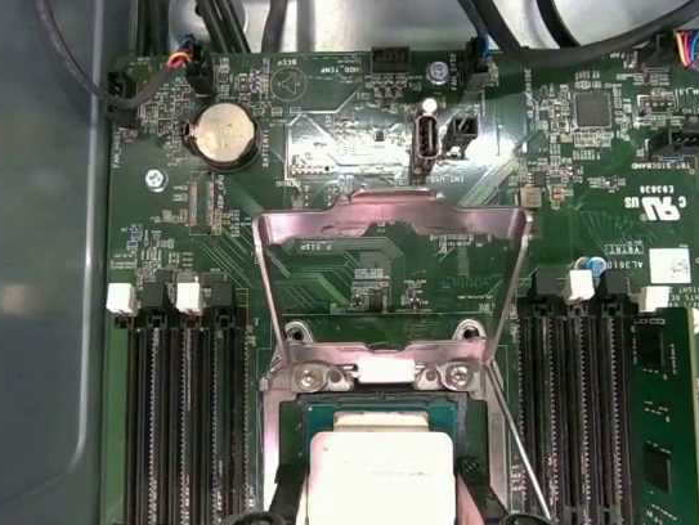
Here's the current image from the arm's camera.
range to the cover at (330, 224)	168 millimeters
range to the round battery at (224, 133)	166 millimeters
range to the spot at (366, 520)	147 millimeters
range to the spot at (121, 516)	157 millimeters
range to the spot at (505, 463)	157 millimeters
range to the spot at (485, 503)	124 millimeters
